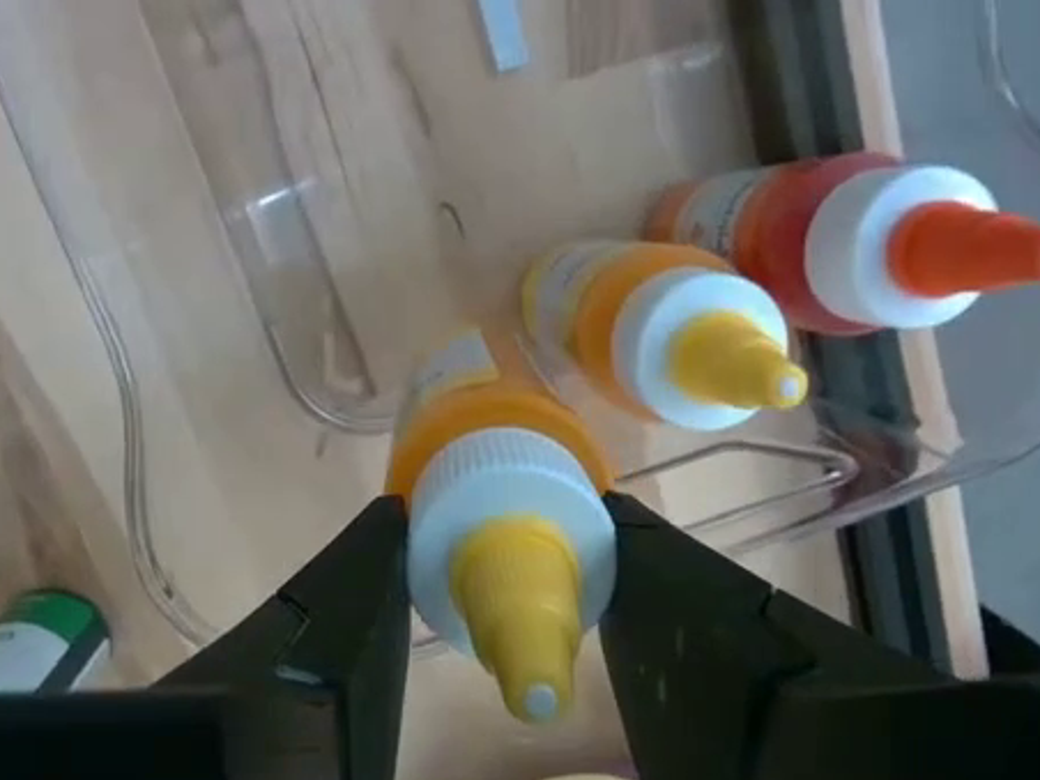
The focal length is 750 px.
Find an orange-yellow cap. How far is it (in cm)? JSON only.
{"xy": [962, 249], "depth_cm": 11.4}
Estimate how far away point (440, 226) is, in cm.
21.6
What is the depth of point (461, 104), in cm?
20.9
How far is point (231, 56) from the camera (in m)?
0.203
